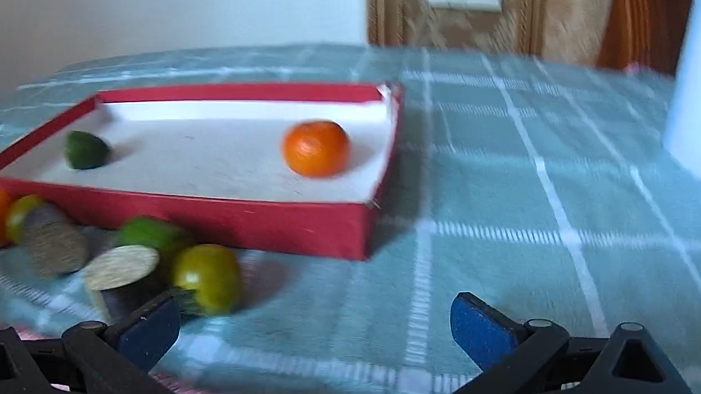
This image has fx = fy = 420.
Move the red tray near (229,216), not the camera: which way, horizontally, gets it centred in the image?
Right.
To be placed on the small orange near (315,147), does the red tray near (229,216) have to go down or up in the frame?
Up.
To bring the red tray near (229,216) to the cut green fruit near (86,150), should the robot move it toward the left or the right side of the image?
Left.
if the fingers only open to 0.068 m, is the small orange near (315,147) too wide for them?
No.
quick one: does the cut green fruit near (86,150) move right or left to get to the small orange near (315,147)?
Right.
